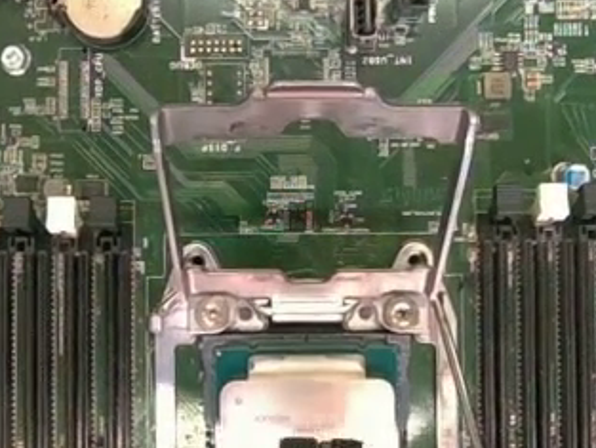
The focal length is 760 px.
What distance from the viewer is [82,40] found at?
0.190m

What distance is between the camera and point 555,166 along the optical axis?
0.634 ft

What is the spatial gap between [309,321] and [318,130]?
4.7 cm

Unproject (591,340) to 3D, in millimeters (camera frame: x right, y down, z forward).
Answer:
(73, 29, 190)

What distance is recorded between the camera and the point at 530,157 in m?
0.193

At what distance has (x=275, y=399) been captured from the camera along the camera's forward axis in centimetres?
18.5

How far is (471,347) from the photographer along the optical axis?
0.631 feet

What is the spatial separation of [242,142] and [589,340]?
0.099 meters

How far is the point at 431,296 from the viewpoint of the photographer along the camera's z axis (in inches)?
7.48

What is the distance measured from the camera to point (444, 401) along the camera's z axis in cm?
19.2

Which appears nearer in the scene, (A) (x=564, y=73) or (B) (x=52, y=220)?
(B) (x=52, y=220)

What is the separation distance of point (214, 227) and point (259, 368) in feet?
0.120

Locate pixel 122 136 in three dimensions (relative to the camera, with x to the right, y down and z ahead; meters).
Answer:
(-0.045, -0.022, 0.191)

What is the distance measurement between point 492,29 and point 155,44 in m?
0.087

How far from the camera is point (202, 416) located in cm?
19.0

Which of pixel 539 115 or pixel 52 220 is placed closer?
pixel 52 220

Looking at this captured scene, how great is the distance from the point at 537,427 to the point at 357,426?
46 mm

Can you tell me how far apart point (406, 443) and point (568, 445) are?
0.132ft

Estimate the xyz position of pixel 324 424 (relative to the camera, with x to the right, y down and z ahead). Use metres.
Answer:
(0.006, 0.048, 0.184)

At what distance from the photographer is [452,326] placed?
0.629ft
